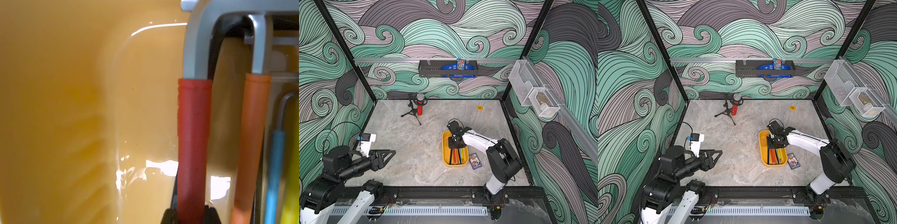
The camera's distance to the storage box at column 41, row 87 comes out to 9 cm.
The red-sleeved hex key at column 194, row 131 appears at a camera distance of 7 cm.
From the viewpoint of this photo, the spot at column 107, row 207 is 14 cm away.
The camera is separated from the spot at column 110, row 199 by 14 cm.
